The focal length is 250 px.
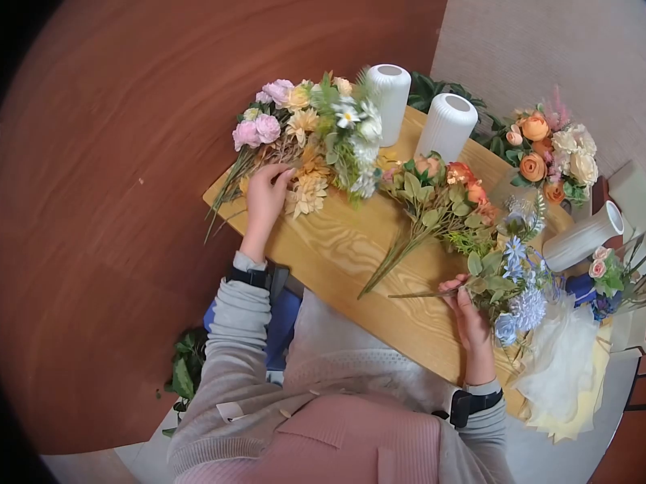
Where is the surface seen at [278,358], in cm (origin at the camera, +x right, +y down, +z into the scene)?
(-14.6, 35.5, 69.7)

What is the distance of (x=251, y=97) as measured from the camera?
1.680 feet

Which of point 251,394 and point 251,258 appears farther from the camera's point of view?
point 251,258

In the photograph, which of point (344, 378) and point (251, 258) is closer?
point (251, 258)

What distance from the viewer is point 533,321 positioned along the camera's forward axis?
0.236m

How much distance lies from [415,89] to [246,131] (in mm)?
1139

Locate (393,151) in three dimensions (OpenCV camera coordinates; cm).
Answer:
(17.3, -23.2, 58.2)

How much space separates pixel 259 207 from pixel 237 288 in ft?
0.435

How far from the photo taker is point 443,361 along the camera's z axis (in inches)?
15.02

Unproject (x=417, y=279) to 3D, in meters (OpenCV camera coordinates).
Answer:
(0.180, 0.072, 0.446)

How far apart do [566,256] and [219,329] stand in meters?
0.748

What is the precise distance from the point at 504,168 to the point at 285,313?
2.505 ft

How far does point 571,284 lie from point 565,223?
7.60 inches

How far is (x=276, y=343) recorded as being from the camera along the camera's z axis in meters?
0.692

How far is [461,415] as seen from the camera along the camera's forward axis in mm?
285

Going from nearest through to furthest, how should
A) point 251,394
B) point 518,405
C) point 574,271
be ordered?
point 251,394, point 518,405, point 574,271

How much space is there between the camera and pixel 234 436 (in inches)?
6.45

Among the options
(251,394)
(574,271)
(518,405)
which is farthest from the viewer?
(574,271)

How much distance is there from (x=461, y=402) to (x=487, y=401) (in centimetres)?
5.2

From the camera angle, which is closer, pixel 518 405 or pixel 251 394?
pixel 251 394

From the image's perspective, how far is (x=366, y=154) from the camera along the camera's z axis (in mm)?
393

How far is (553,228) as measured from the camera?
45.3cm

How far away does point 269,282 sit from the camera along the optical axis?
0.417m
